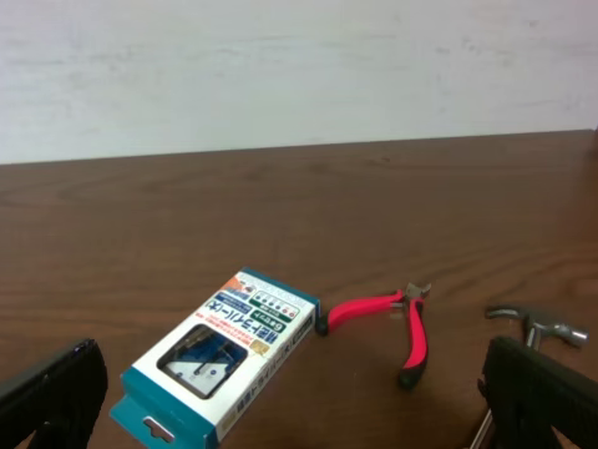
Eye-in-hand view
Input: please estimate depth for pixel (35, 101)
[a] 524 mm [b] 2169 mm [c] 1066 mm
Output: [a] 524 mm
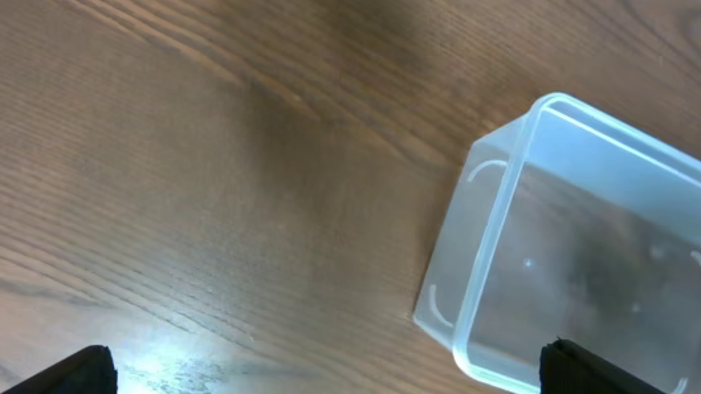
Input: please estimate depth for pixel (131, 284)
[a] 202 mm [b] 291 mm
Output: [b] 291 mm
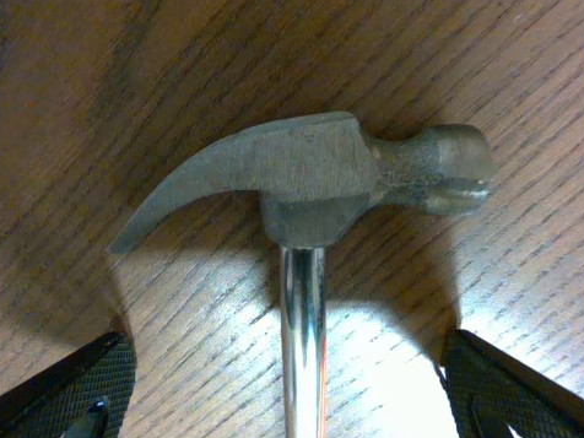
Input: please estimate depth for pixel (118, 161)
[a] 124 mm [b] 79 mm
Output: [b] 79 mm
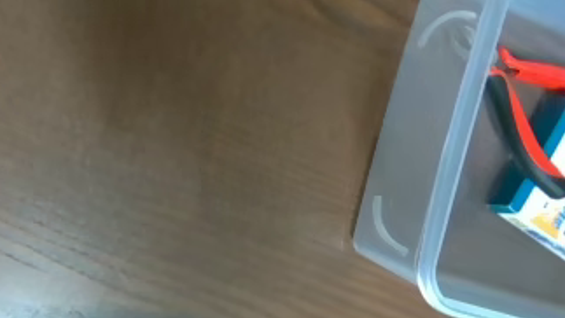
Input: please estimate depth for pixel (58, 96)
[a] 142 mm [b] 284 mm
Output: [b] 284 mm
